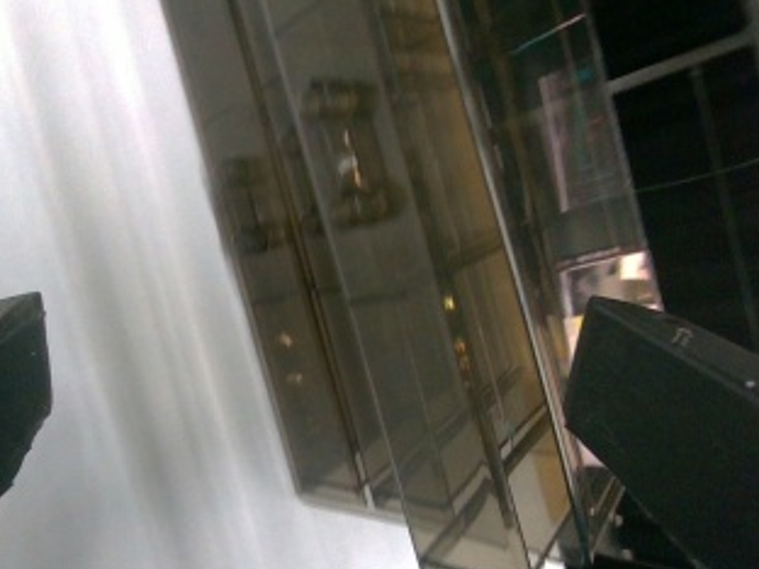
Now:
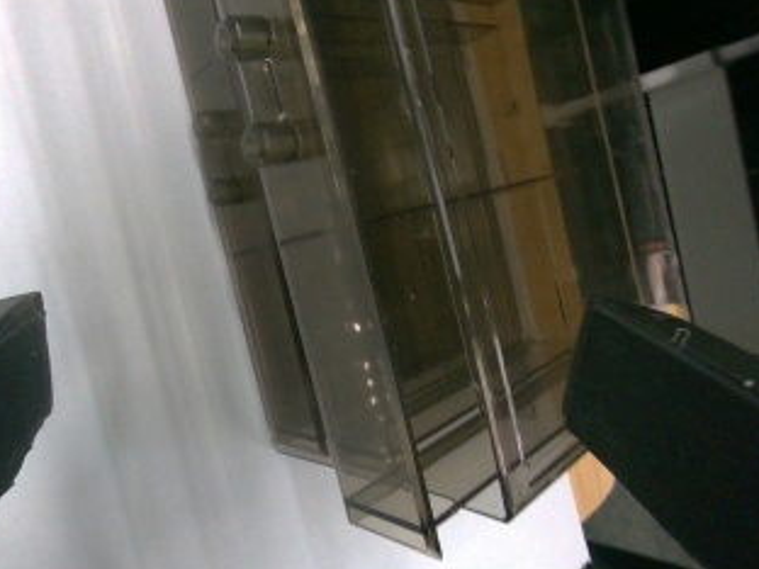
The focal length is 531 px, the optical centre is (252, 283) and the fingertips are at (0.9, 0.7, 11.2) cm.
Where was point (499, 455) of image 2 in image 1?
[573, 496]
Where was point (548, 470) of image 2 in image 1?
[604, 508]
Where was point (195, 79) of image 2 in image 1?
[209, 127]
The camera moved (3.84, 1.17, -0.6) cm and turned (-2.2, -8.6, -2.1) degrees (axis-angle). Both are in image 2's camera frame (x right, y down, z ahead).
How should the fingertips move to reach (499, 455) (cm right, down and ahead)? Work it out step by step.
Same point in image 1: (573, 496)
Lens distortion: small
Without the rotation = (573, 496) rotated by (2.2, 8.6, 2.1) degrees = (678, 509)
Disparity in x = 678 - 499 = 179 px
Pixels from centre = 678 - 252 = 426 px
Depth = (focal length * move right - pixels from centre * move ahead) / disparity = (531 * 3.84 - 426 * (-0.6)) / 179 = (2039.04 - (-255.6)) / 179 = 2294.64 / 179 = 12.8 cm
Right of the camera = (x - centre x) * depth / focal length = (499 - 252) * 12.8 / 531 = 6.0 cm
Down from the camera = (y - centre y) * depth / focal length = (455 - 283) * 12.8 / 531 = 4.1 cm
Offset = (right, down, depth) - fingertips = (6.0, 4.1, 12.8) - (0.9, 0.7, 11.2) = (5.1, 3.4, 1.6) cm
Is that point where the fingertips would close? no
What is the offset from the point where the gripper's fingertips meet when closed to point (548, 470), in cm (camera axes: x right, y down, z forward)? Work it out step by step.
Same point in image 1: (604, 508)
Lens distortion: small
Without the rotation = (604, 508) rotated by (2.2, 8.6, 2.1) degrees = (715, 525)
Disparity in x = 715 - 548 = 167 px
Pixels from centre = 715 - 252 = 463 px
Depth = (focal length * move right - pixels from centre * move ahead) / disparity = (531 * 3.84 - 463 * (-0.6)) / 167 = (2039.04 - (-277.8)) / 167 = 2316.84 / 167 = 13.9 cm
Right of the camera = (x - centre x) * depth / focal length = (548 - 252) * 13.9 / 531 = 7.7 cm
Down from the camera = (y - centre y) * depth / focal length = (470 - 283) * 13.9 / 531 = 4.9 cm
Offset = (right, down, depth) - fingertips = (7.7, 4.9, 13.9) - (0.9, 0.7, 11.2) = (6.8, 4.2, 2.7) cm
Is that point where the fingertips would close? no
